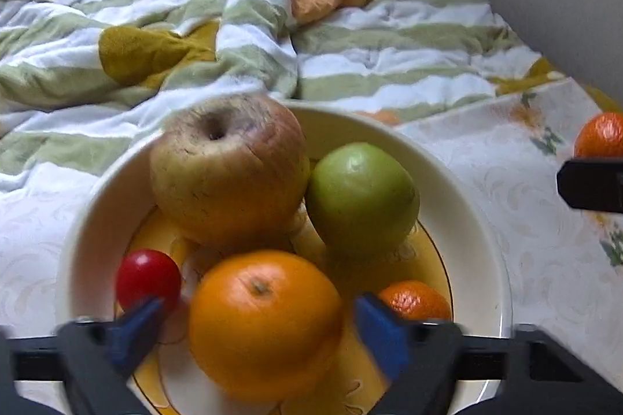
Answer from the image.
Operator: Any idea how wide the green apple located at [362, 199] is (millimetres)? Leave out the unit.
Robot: 48
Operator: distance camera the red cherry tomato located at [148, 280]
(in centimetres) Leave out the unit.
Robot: 16.6
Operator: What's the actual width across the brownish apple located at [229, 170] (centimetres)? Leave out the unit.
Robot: 6.6
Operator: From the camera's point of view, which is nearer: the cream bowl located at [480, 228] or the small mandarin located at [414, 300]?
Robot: small mandarin
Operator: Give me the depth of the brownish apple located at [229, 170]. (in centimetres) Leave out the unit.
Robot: 16.4
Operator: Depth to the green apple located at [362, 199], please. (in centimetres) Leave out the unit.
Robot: 17.5
